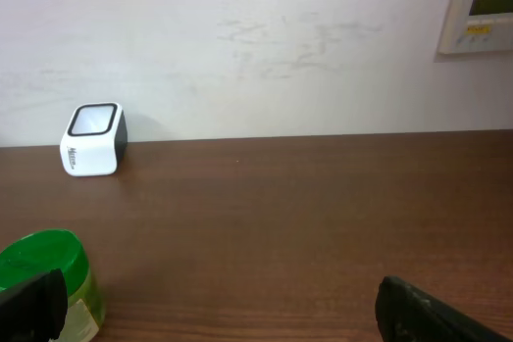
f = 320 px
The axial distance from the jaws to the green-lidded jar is 0.126 metres.
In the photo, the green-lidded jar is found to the left of the gripper.
